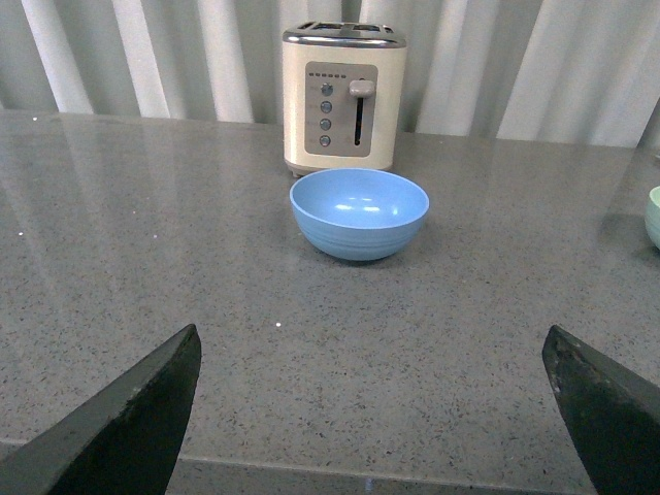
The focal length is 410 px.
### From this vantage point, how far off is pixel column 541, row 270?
approximately 400mm

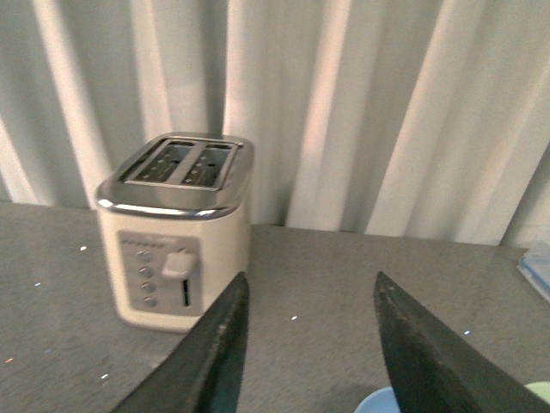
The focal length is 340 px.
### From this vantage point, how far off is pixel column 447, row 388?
approximately 64mm

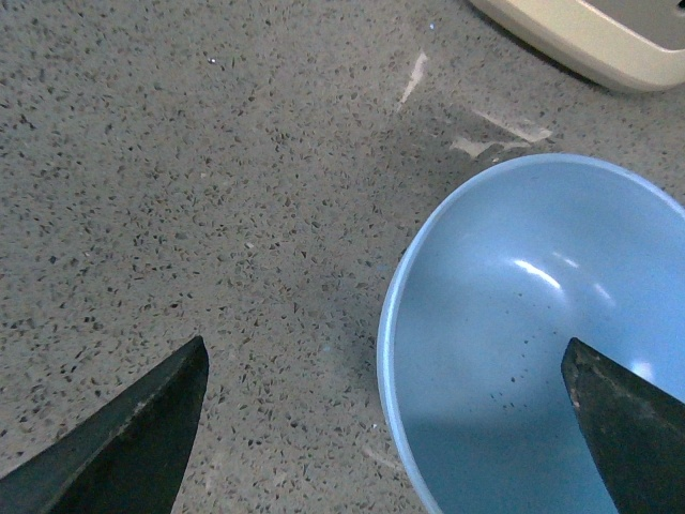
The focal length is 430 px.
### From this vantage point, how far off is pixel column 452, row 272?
approximately 174mm

